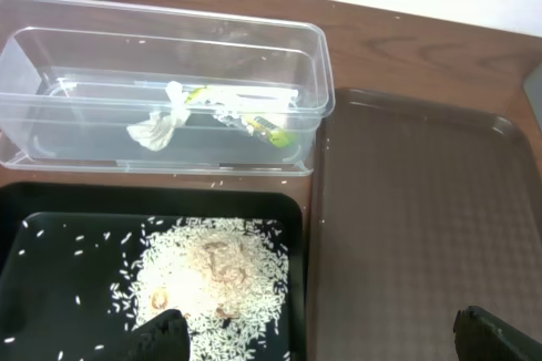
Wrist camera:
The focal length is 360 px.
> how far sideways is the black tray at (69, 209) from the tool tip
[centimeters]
Left by 24.0 cm
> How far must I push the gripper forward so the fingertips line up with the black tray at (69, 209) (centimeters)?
23.1 cm
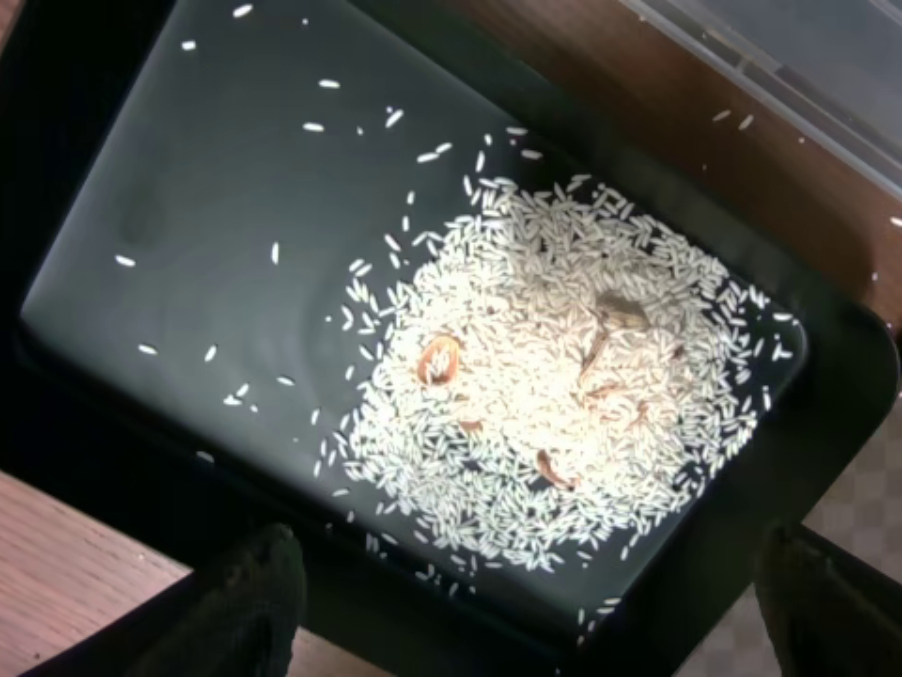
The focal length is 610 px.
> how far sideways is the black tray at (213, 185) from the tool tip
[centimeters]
Left by 10.5 cm
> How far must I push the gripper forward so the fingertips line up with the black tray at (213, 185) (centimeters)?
13.6 cm
